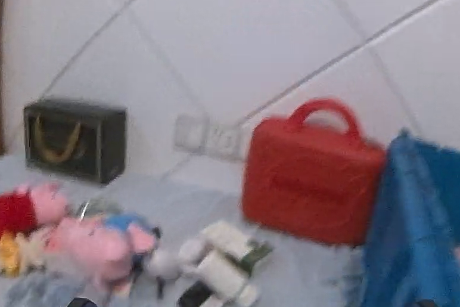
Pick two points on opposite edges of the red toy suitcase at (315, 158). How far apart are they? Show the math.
Actual size ~ 30.1 cm
Edges: (296, 235), (331, 99)
Size in the image = sqrt((331 - 296)**2 + (235 - 99)**2) = 140 px
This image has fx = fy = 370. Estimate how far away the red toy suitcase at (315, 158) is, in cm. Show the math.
Distance = focal length * actual size / size in the image = 370 * 30.1 / 140 = 79.5 cm
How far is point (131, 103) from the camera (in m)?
0.862
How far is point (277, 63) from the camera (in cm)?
79.4
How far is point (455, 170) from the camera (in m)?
0.578
